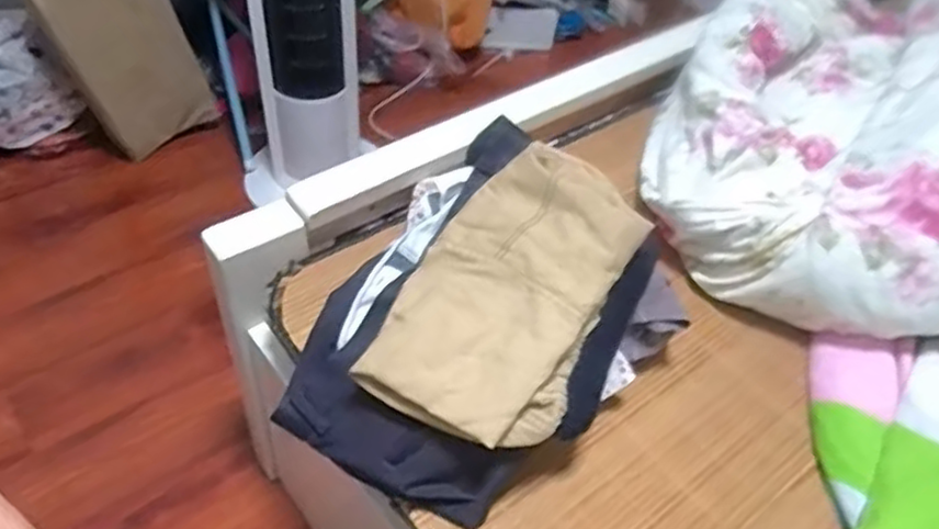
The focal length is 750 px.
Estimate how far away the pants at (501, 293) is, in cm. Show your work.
Opposite edges: (595, 168), (431, 427)
Real size ≈ 26.5 cm
Size in pixels = sqrt((595 - 431)^2 + (427 - 168)^2) = 307 px
Distance from the camera = focal length * real size / size in pixels = 750 * 26.5 / 307 = 64.7 cm
